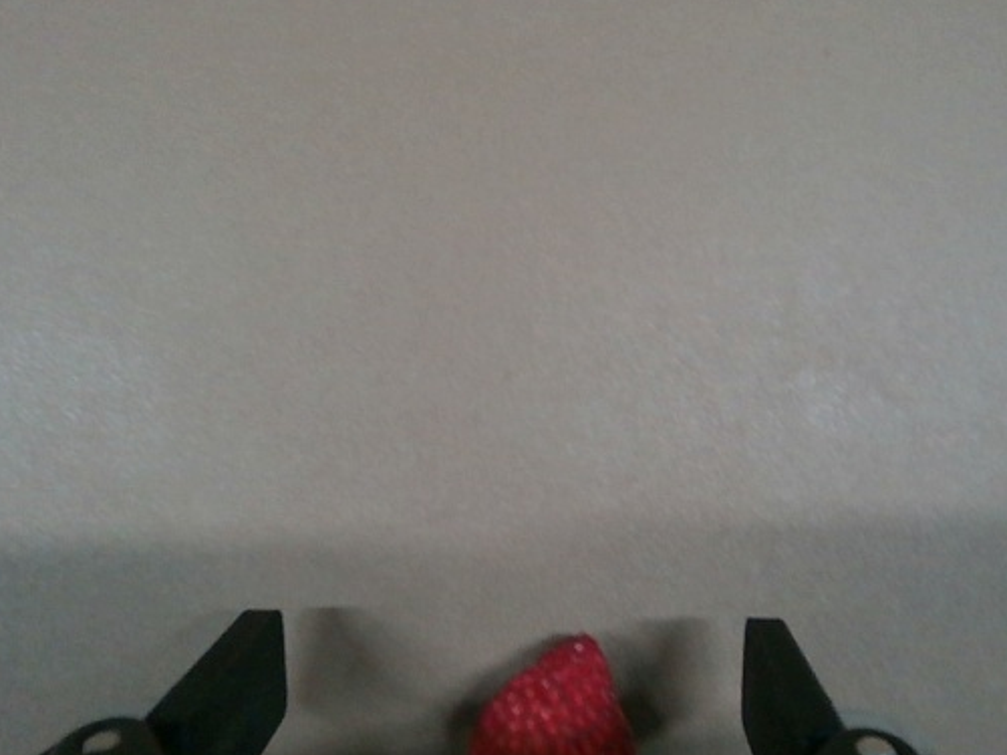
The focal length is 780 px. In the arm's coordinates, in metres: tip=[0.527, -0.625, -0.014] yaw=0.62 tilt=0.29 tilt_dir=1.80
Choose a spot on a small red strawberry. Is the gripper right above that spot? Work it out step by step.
Small red strawberry: at (550, 751)
Where the gripper would land: (515, 662)
Offset right in the image ≈ 0.004 m
Offset up in the image ≈ -0.010 m
Image right, in the arm's axes = (cos(yaw), sin(yaw)) = (cos(0.62), sin(0.62)) = (0.814, 0.581)
Image up, in the arm's axes = (-sin(yaw), cos(yaw)) = (-0.581, 0.814)
Move = offset right · image right + offset up · image up = 0.004 · (0.814, 0.581) + (-0.010) · (-0.581, 0.814) = (0.009, -0.006) m
Goal = tip + move = (0.527, -0.625) + (0.009, -0.006) = (0.536, -0.631) m
Length of the move = √(0.009² + (-0.006)²) = 0.011 m
Lined up (within 0.02 m)? 0.011 < 0.02, so yes
